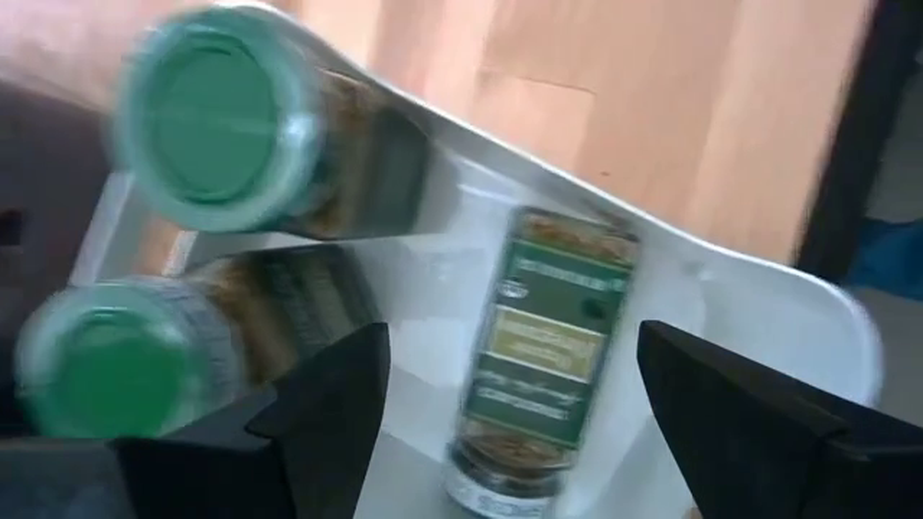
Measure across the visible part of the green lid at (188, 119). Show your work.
Physical size ≈ 4.0 cm
Edges: (116, 119), (320, 119)
Size in the image = 320 - 116 = 204 px
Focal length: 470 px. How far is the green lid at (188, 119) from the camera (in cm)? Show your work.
Depth = focal length × physical size / size in the image = 470 × 4.0 / 204 = 9.2 cm
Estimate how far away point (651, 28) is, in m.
0.182
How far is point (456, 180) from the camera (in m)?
0.198
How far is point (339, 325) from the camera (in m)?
0.181
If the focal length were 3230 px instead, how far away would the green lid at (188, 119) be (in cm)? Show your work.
Depth = focal length × physical size / size in the image = 3230 × 4.0 / 204 = 63.3 cm
